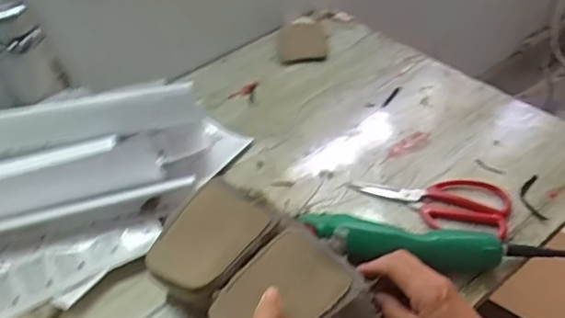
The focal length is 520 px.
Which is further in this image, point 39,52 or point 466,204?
point 39,52

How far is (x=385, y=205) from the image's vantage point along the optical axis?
2.159 feet

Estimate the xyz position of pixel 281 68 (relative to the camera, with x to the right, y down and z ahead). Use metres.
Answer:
(-0.002, -0.162, 0.934)

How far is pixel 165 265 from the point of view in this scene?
50.1cm

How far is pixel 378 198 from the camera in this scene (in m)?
0.663

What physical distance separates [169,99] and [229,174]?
0.494ft

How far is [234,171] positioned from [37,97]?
0.288 meters

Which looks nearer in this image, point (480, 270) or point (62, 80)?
point (480, 270)

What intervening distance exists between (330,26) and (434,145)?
16.69 inches

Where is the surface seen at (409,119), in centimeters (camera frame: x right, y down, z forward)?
(18.6, -5.7, 76.5)

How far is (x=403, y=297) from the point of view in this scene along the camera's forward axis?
1.681 ft

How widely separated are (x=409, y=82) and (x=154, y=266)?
1.720 feet

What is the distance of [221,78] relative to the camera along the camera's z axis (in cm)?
97.1

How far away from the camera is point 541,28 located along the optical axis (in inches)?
68.33

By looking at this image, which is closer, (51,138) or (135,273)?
(135,273)

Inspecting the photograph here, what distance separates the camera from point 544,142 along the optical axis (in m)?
0.707

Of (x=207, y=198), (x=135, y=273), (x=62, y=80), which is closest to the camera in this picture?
(x=207, y=198)

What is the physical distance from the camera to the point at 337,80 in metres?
0.918

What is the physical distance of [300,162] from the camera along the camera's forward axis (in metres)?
0.744

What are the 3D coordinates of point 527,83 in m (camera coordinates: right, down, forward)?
(0.779, -0.241, 1.656)

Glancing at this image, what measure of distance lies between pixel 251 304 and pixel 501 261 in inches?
11.15

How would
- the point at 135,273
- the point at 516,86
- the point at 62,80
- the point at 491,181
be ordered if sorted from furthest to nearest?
the point at 516,86
the point at 62,80
the point at 491,181
the point at 135,273

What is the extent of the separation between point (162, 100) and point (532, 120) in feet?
1.672
